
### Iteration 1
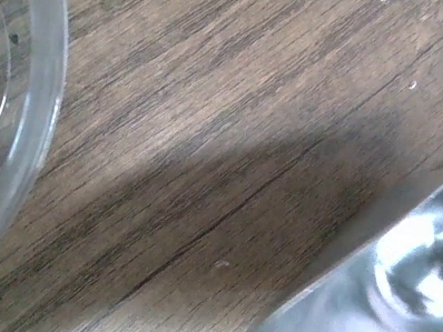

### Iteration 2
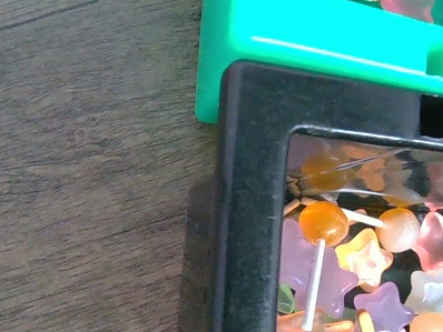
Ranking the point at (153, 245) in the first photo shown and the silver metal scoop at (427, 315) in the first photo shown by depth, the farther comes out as the silver metal scoop at (427, 315) in the first photo shown.

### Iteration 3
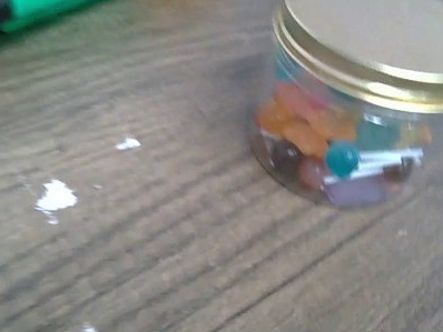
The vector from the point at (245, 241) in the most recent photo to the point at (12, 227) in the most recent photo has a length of 3.4 inches.

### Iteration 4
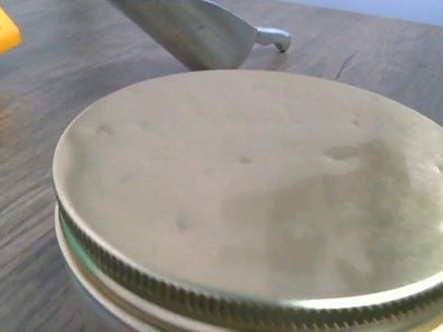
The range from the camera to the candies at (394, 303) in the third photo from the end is 5.4 inches.
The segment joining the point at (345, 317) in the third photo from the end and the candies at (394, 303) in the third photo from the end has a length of 0.7 inches.
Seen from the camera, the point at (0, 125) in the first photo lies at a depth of 3.8 inches.
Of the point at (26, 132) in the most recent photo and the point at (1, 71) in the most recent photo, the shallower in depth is the point at (26, 132) in the most recent photo.
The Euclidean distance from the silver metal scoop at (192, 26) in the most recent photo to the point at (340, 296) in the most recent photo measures 9.3 inches.
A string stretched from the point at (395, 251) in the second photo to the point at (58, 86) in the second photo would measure 4.6 inches.
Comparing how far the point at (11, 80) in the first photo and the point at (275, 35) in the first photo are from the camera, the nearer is the point at (11, 80) in the first photo.
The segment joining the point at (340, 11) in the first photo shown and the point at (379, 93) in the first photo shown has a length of 1.1 inches.
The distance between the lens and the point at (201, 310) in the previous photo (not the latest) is 5.6 inches.
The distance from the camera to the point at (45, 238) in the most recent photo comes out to 6.1 inches.
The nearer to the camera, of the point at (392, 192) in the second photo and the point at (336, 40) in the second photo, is the point at (336, 40) in the second photo.
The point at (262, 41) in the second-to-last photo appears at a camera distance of 11.4 inches.
